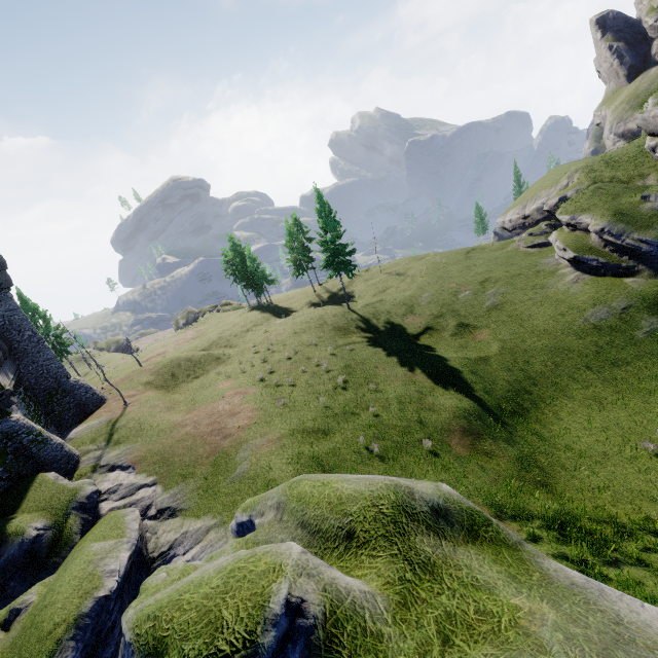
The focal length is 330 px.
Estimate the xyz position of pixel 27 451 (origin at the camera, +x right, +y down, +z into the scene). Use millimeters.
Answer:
(-19490, 7936, 21250)

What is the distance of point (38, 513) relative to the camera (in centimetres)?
1809

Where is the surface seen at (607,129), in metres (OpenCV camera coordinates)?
(41.55, -29.88, 49.16)

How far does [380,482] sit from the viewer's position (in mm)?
3516

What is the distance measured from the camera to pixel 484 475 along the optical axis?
59.3 feet

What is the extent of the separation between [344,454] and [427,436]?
234 inches

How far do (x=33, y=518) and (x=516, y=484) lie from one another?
86.2ft

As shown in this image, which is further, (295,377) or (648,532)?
(295,377)

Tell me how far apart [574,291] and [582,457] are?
1737cm

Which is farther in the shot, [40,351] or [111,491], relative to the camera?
[40,351]

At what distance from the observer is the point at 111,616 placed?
11875mm

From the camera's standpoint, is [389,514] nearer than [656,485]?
Yes

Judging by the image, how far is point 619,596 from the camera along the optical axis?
8.52 ft

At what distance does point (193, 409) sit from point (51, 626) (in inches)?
642

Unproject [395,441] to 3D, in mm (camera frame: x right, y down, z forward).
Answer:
(4085, 6935, 20266)

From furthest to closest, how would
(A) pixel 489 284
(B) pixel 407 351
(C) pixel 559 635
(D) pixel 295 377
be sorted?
1. (A) pixel 489 284
2. (B) pixel 407 351
3. (D) pixel 295 377
4. (C) pixel 559 635

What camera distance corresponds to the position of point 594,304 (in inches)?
1096

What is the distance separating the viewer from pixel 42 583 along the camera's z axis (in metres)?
13.9

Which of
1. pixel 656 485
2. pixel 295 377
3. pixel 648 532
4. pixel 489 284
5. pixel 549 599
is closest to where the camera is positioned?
pixel 549 599

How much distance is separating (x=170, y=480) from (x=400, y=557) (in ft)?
69.4

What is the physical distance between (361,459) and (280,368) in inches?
582

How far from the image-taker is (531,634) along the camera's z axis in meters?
1.96

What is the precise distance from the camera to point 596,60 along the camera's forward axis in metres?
59.2
